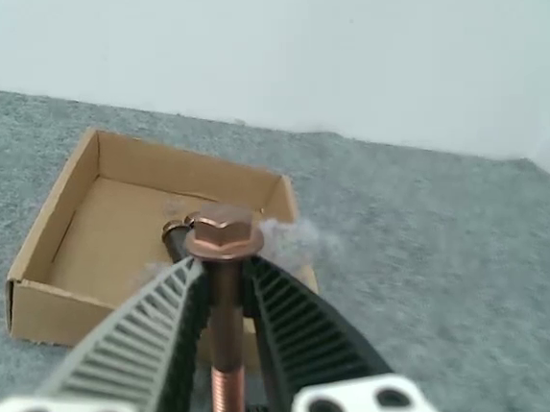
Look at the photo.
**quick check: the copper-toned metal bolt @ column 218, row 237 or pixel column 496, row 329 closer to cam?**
copper-toned metal bolt @ column 218, row 237

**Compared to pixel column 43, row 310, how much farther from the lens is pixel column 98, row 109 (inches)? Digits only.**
8.4

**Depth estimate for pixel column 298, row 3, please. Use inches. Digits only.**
16.2

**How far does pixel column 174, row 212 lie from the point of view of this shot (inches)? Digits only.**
11.9

